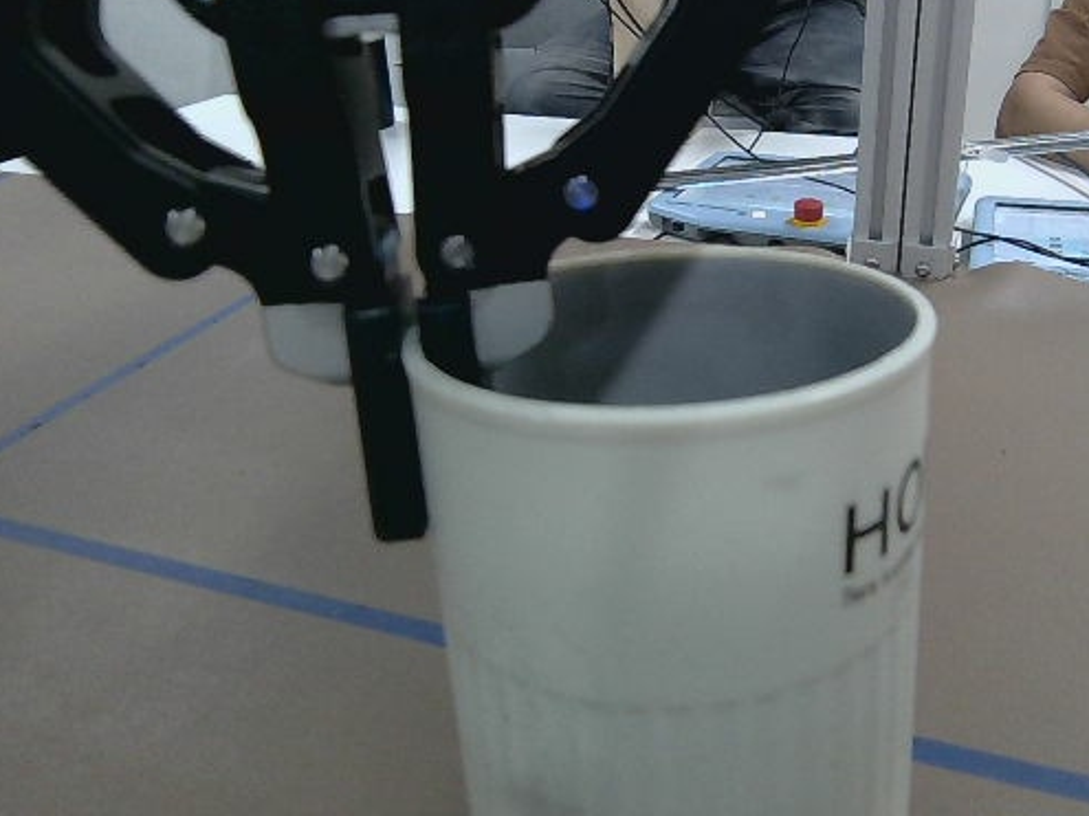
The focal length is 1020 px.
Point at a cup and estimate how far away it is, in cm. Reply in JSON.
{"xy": [676, 495], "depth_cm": 13.8}
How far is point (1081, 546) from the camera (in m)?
0.42
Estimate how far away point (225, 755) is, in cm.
32.4
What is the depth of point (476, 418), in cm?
14.3
